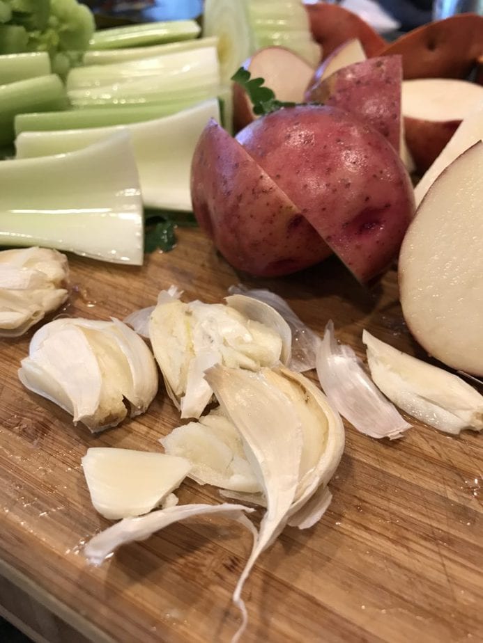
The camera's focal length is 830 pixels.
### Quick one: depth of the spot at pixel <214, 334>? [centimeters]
Roughly 19.9 centimeters.

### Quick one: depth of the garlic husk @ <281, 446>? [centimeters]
Roughly 17.0 centimeters.

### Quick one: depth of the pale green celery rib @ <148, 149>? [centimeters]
Roughly 27.1 centimeters.

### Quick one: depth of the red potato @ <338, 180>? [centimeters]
Roughly 20.6 centimeters.

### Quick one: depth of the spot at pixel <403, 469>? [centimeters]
Roughly 18.2 centimeters.

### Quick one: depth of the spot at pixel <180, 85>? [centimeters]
Roughly 30.4 centimeters.

